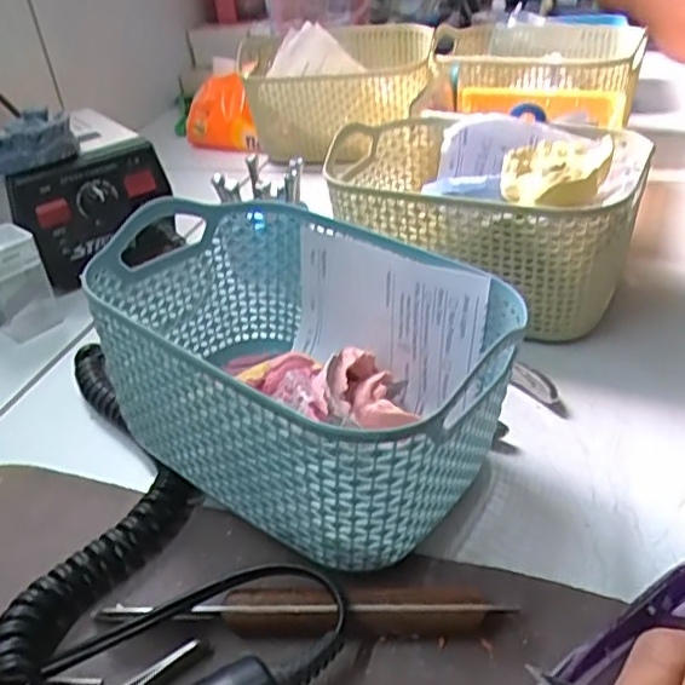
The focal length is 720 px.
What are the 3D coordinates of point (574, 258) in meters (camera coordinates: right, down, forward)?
(0.112, -0.040, 0.345)

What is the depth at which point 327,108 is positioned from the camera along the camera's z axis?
0.586 meters

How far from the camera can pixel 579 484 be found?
0.305 m

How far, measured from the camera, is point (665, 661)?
15.7 centimetres

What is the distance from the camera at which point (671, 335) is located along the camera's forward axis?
1.271 feet

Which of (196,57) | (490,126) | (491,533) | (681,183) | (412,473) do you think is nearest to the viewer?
(412,473)

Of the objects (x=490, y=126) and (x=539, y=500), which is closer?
(x=539, y=500)

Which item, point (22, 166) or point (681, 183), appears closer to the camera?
point (22, 166)

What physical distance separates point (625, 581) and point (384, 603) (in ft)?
0.305

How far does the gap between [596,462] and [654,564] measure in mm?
54

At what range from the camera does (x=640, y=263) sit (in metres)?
0.443

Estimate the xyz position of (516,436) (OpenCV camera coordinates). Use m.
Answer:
(0.080, 0.043, 0.332)

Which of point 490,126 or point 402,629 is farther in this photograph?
point 490,126

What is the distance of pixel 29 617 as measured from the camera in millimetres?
251

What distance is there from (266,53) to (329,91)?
4.47 inches

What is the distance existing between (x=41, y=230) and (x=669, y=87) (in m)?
0.635

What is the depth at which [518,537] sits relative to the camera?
285 millimetres

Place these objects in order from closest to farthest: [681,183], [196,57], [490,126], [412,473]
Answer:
1. [412,473]
2. [490,126]
3. [681,183]
4. [196,57]

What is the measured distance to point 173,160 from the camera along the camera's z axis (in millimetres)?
713

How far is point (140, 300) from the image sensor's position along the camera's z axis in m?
0.324

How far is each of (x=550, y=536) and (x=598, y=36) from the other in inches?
19.02

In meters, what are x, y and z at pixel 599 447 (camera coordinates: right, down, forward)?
(0.116, 0.047, 0.322)

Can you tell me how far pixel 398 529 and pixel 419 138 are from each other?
0.938ft
